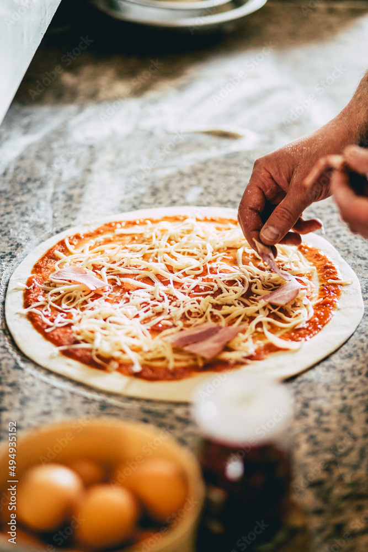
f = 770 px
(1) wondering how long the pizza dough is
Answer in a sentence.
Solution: The maximum extent of the pizza dough is roughly 33.3 centimetres.
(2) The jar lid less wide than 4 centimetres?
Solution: No.
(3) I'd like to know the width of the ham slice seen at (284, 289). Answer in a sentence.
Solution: The width of the ham slice seen at (284, 289) is 3.8 centimetres.
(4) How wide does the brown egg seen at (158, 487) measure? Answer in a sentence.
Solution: The span of the brown egg seen at (158, 487) from edge to edge is 4.9 centimetres.
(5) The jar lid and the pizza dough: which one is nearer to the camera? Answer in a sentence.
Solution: Of the jar lid and the pizza dough, the camera is closer to the jar lid.
